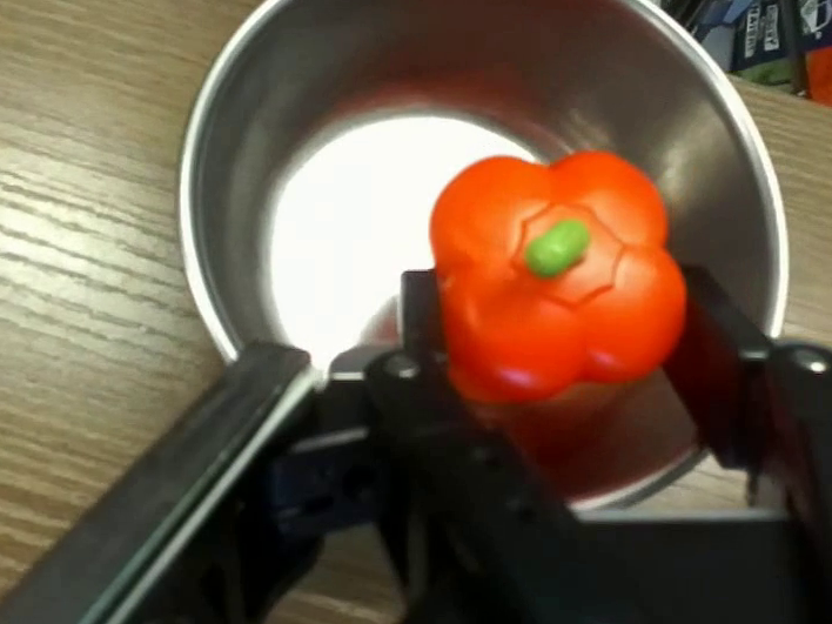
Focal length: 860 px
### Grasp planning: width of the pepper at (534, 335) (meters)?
about 0.043 m

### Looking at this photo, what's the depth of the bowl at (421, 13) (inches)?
about 8.1 in

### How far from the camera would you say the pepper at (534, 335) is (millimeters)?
about 148 mm

